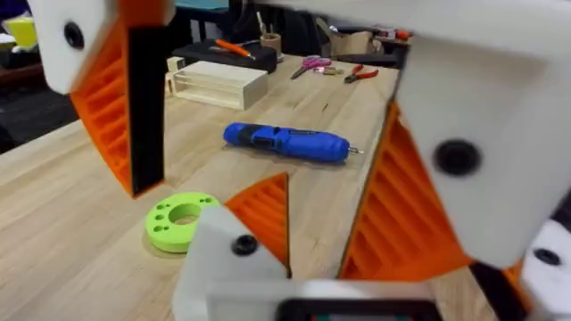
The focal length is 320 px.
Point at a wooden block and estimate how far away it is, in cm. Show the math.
Position in the image: (215, 84)
Edges: (173, 77), (266, 92)
Apparent size = √((266 − 173)² + (92 − 77)²) = 94 px
Actual size ≈ 21.1 cm
Depth = focal length × actual size / apparent size = 320 × 21.1 / 94 = 71.8 cm
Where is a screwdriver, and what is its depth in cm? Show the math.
Position in the image: (312, 145)
Edges: (224, 132), (362, 152)
Apparent size = √((362 − 224)² + (152 − 132)²) = 139 px
Actual size ≈ 23.0 cm
Depth = focal length × actual size / apparent size = 320 × 23.0 / 139 = 52.9 cm
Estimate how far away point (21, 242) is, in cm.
37.2
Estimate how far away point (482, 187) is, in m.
0.09
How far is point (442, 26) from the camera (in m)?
0.07
